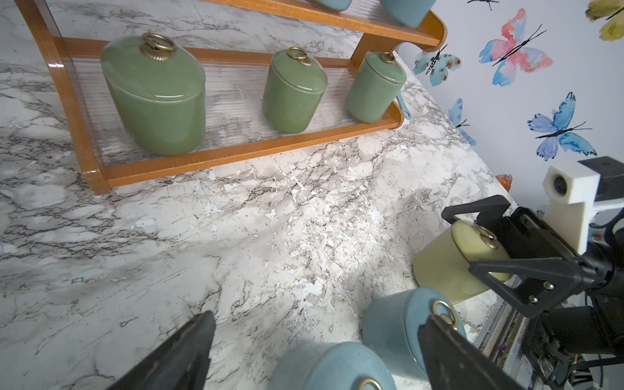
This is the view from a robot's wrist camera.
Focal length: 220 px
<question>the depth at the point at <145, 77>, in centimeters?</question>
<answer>It's 17.1 cm away.</answer>
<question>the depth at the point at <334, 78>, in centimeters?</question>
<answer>It's 45.3 cm away.</answer>
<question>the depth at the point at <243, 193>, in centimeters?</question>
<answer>It's 26.8 cm away.</answer>
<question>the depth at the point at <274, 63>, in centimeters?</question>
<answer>It's 26.0 cm away.</answer>
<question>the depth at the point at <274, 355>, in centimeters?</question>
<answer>It's 20.7 cm away.</answer>
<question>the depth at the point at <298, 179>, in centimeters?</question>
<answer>It's 31.2 cm away.</answer>
